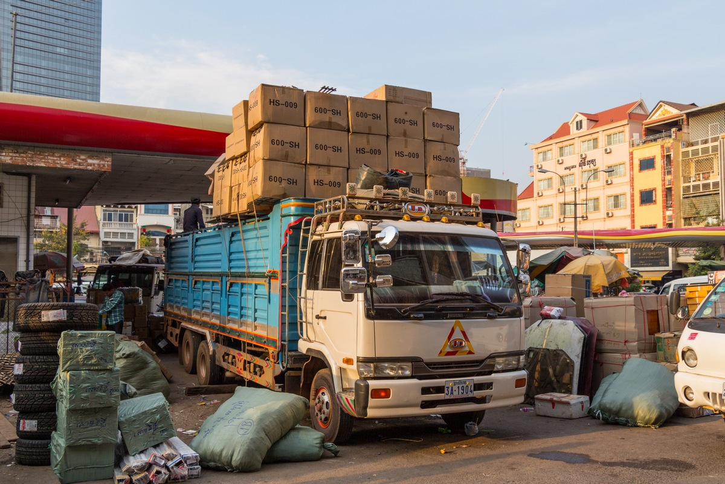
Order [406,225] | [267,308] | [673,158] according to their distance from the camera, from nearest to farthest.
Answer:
[406,225]
[267,308]
[673,158]

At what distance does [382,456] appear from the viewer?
20.1ft

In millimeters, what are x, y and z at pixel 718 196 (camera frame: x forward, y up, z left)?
(49719, 3575, -28240)

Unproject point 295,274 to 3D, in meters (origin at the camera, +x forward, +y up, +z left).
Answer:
(7.32, -0.38, 0.78)

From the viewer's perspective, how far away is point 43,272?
17531 mm

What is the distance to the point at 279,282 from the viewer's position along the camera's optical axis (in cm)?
725

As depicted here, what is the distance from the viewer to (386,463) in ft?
19.2

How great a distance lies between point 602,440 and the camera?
668 centimetres

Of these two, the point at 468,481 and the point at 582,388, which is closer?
the point at 468,481

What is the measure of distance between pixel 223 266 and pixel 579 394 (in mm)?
5483

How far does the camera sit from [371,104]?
8422 millimetres

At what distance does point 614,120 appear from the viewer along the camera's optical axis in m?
61.8

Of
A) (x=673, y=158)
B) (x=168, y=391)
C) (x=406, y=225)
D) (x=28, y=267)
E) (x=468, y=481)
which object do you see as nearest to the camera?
(x=468, y=481)

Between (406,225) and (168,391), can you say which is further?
(168,391)

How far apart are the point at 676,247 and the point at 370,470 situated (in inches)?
1934

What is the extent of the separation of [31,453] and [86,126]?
9327 millimetres

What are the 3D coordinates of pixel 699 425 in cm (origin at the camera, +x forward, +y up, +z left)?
(741, -216, -399)

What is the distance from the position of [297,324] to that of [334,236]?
4.28 feet

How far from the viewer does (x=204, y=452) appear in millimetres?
5816

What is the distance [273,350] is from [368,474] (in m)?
2.23

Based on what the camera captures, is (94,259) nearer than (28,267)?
No

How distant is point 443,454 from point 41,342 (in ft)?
13.4

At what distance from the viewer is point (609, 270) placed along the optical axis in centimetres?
2062
